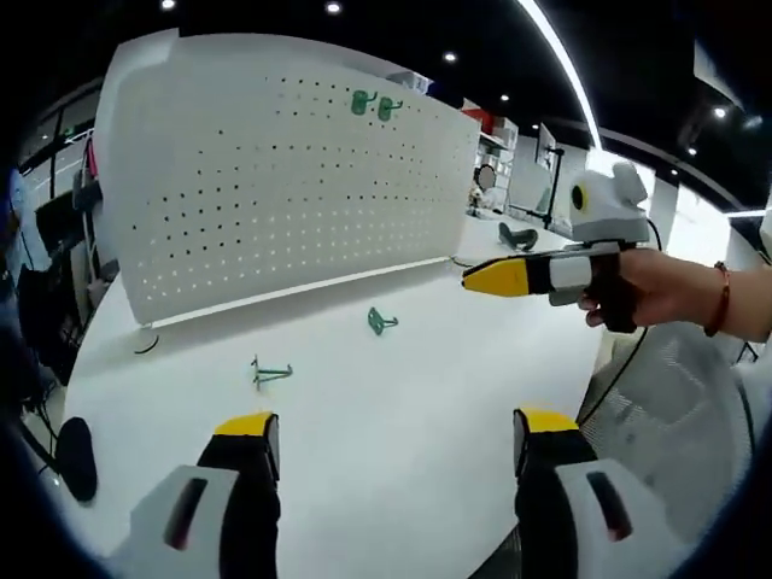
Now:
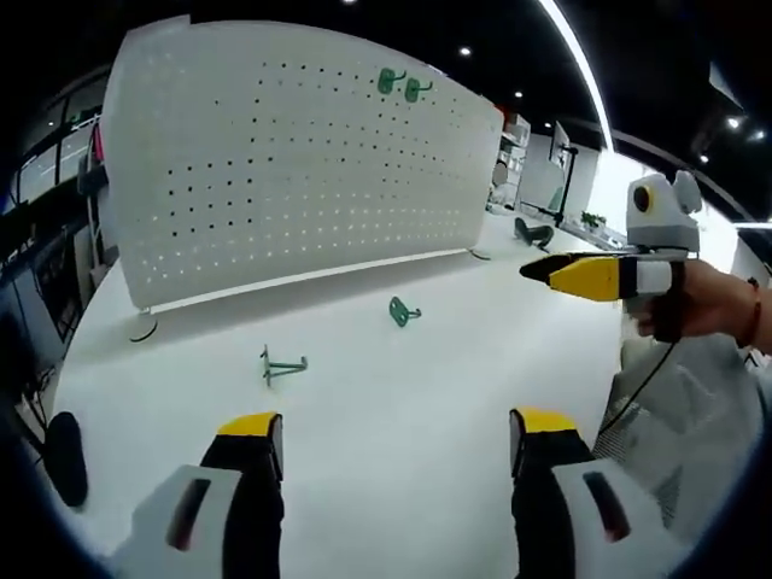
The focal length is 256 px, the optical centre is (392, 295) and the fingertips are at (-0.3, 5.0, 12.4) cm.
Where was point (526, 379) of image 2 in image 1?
[511, 381]
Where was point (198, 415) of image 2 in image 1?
[197, 420]
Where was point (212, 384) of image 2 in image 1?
[209, 390]
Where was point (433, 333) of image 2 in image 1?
[414, 340]
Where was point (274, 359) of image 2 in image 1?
[262, 366]
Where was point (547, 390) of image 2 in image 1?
[525, 389]
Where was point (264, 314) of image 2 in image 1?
[254, 326]
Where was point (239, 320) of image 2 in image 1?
[231, 332]
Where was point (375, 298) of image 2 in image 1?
[357, 309]
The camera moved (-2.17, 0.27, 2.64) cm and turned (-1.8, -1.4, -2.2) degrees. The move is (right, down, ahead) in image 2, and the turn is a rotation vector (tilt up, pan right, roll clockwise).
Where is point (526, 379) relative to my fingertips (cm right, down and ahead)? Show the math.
In image 1: (511, 381)
Lens distortion: too large to triangulate
Depth by eye ≈ 25.1 cm
Right of the camera ≈ 15.3 cm
Down from the camera ≈ 9.5 cm
Offset = (right, down, depth) - fingertips = (15.3, 9.5, 25.1) - (-0.3, 5.0, 12.4) = (15.6, 4.5, 12.7) cm
Between the fingers? no
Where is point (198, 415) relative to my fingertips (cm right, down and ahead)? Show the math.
In image 1: (197, 420)
Lens distortion: too large to triangulate
Depth by eye ≈ 15.1 cm
Right of the camera ≈ -16.4 cm
Down from the camera ≈ 10.1 cm
Offset = (right, down, depth) - fingertips = (-16.4, 10.1, 15.1) - (-0.3, 5.0, 12.4) = (-16.1, 5.1, 2.7) cm
Between the fingers? no
